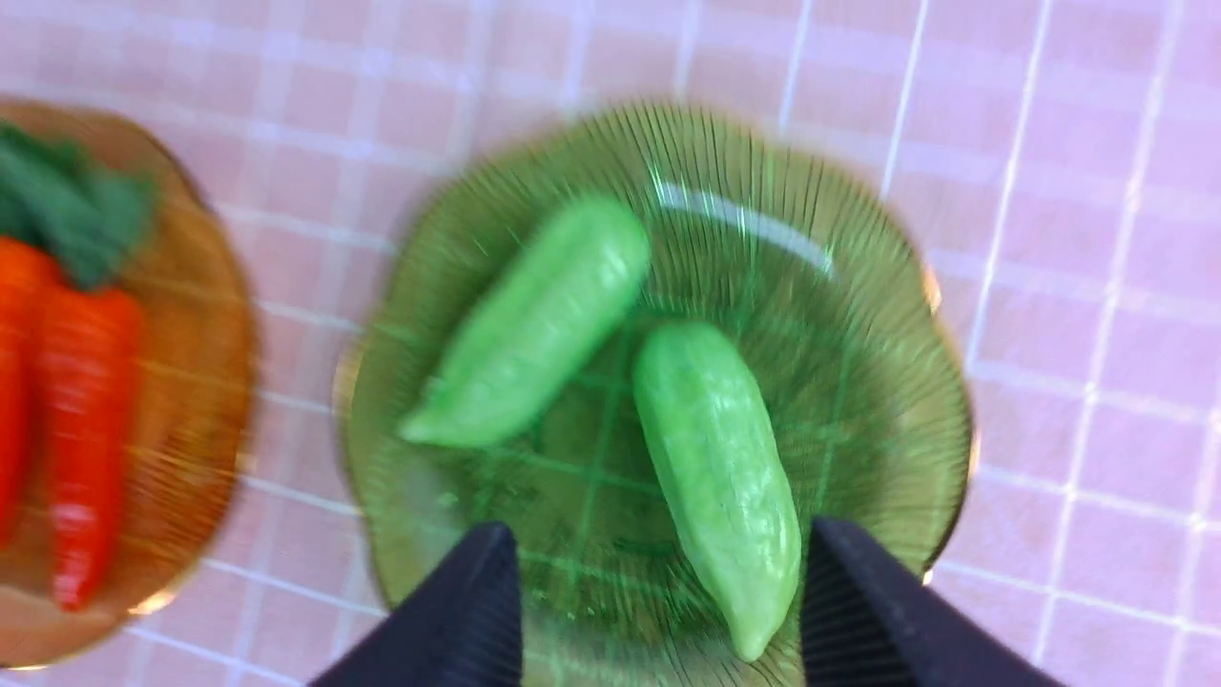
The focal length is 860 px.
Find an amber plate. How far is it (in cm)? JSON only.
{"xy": [184, 278], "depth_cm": 34.3}
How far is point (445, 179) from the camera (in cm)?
32.9
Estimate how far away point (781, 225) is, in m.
0.301
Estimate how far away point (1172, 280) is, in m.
0.288
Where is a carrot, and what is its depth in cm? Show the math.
Position in the image: (91, 327)
Endpoints: (67, 609), (93, 292)
Apparent size = √((93 − 67)² + (609 − 292)²) = 318 px
Physical size ≈ 12.5 cm
Distance from the camera = focal length × physical size ÷ apparent size = 860 × 12.5 ÷ 318 = 33.8 cm
